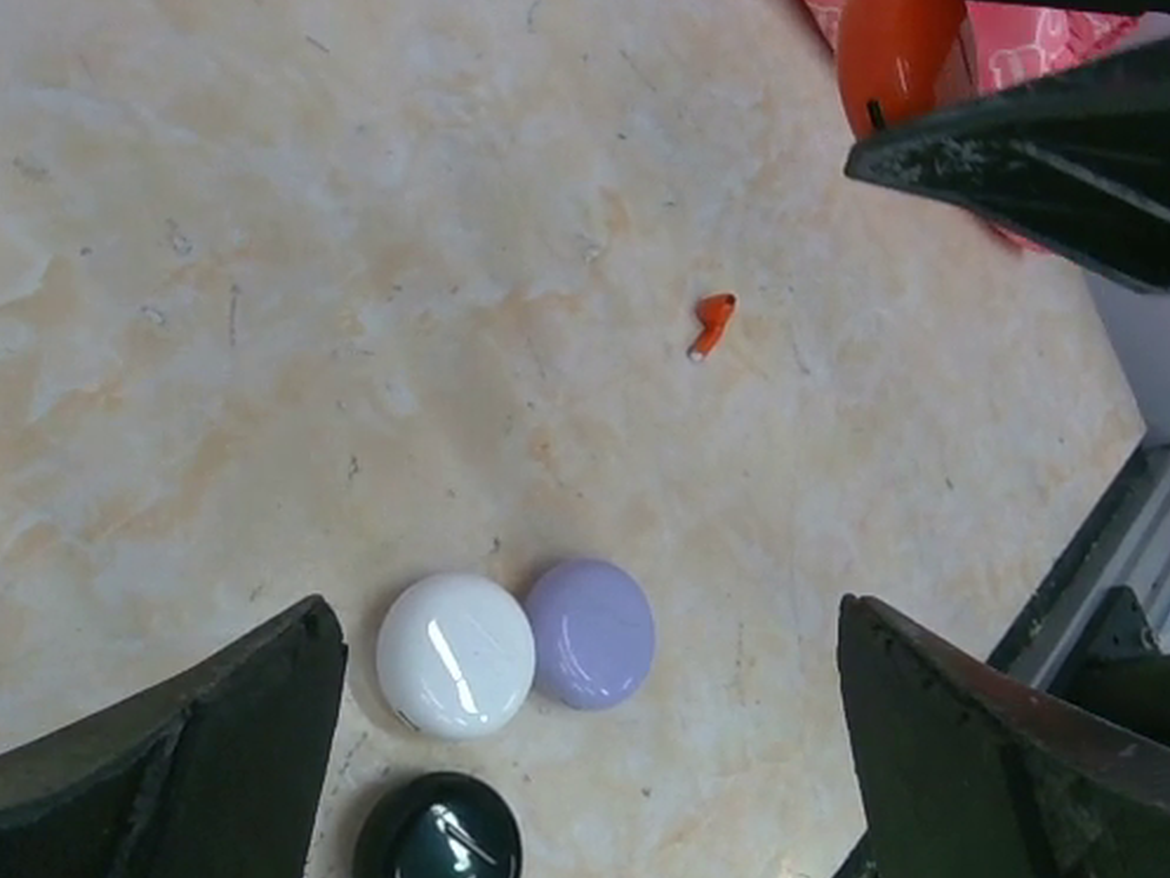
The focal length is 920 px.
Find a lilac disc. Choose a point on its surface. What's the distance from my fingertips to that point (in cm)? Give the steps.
Where the fingertips would meet: at (592, 621), depth ~ 14.9 cm
Lilac disc: at (587, 608), depth ~ 29.5 cm
Forward = object depth - fingertip depth = 29.5 - 14.9 = 14.6 cm
Right of the fingertips ~ -0.1 cm
Down from the fingertips ~ 1.5 cm
Distance = sqrt(forward**2 + right**2 + down**2) = sqrt(14.6**2 + (-0.1)**2 + 1.5**2) = 14.7 cm
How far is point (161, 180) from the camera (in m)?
0.259
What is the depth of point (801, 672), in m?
0.382
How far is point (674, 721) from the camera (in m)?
0.334
